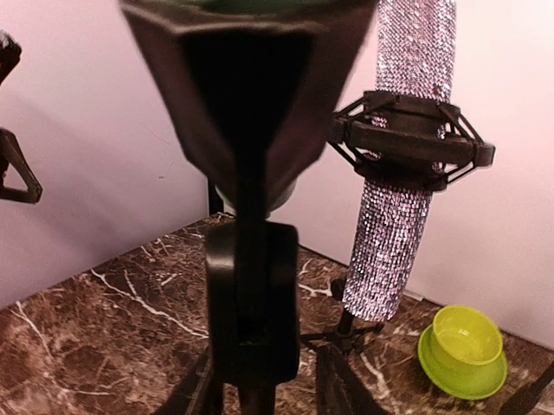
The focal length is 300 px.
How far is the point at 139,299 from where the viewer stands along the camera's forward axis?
43.3 cm

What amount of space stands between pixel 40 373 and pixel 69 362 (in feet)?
0.157

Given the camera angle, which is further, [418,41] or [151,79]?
[151,79]

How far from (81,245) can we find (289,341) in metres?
0.586

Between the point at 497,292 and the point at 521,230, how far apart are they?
120 millimetres

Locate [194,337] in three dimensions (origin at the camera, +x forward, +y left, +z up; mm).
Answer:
(378, 104, -180)

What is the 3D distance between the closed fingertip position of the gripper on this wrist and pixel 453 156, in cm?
10.0

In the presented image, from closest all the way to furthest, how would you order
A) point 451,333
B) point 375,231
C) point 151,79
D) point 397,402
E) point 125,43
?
1. point 375,231
2. point 397,402
3. point 451,333
4. point 125,43
5. point 151,79

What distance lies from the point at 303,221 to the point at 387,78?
50.2 centimetres

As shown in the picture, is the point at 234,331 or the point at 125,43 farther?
the point at 125,43

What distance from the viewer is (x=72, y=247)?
0.492m

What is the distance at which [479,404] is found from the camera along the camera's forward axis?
0.262m

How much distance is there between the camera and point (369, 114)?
129mm

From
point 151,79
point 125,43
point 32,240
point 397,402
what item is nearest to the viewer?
point 397,402

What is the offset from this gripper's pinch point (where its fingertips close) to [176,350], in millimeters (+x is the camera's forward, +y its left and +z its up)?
(261, 125, -139)

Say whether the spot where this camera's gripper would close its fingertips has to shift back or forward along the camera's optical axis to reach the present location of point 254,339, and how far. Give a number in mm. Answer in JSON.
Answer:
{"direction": "back", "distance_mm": 31}

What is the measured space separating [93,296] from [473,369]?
580 mm

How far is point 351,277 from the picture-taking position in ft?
0.545

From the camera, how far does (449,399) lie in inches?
10.97

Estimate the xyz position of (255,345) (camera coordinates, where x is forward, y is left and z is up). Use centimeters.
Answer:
(6.2, 0.3, -3.1)

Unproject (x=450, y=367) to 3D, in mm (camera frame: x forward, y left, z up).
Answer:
(300, -238, -208)

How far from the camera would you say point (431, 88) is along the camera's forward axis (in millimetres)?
113

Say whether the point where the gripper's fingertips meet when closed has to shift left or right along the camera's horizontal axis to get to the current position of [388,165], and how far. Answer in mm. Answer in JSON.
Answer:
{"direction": "right", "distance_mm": 54}

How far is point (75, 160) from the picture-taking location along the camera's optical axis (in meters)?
0.457

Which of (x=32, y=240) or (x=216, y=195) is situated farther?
(x=216, y=195)

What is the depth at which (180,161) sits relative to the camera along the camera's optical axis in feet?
2.163

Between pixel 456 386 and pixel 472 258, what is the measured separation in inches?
8.55
